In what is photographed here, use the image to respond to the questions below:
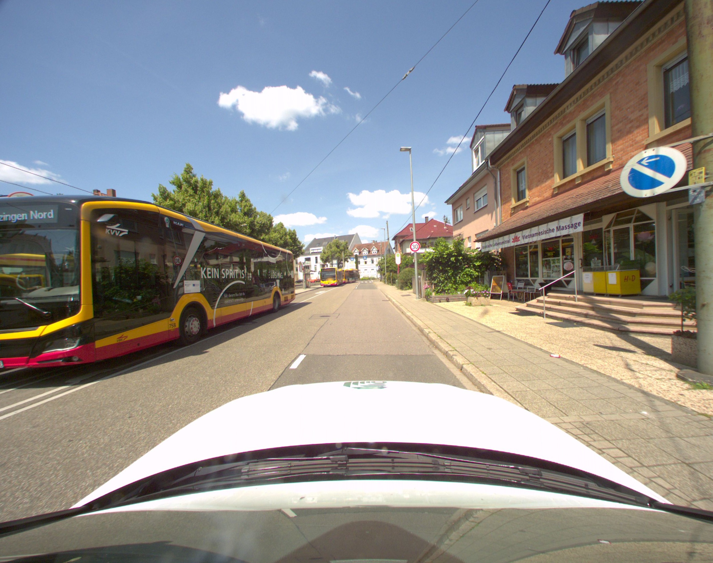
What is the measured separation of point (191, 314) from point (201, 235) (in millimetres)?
2106

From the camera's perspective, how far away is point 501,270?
1382 cm

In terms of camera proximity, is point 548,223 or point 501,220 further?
point 501,220

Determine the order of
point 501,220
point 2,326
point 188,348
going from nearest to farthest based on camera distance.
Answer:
point 2,326, point 188,348, point 501,220

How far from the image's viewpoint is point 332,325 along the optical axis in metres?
8.92

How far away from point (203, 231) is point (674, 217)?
12.1m

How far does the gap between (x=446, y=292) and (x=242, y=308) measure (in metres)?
10.2

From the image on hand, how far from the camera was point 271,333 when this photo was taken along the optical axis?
7.79m

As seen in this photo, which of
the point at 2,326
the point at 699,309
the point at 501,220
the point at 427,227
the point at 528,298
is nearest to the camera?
the point at 699,309

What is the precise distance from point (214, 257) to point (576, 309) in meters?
12.6

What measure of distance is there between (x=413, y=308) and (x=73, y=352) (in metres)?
10.1

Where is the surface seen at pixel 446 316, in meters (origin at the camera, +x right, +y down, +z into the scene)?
(2.90, 1.23, 9.14)

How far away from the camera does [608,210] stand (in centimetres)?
813

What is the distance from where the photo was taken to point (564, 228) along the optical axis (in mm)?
8131

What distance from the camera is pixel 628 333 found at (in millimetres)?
5587

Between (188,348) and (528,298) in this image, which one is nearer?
(188,348)

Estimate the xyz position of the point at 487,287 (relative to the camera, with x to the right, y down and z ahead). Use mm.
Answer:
(6572, 399, 13973)

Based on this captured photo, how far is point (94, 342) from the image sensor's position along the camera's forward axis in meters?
4.25

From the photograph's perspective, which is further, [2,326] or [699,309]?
[2,326]

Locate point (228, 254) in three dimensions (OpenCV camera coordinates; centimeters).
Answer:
(-447, -84, 899)

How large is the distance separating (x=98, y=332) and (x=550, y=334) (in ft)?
28.1

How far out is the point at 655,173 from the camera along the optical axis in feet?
11.4

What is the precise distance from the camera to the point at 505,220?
516 inches
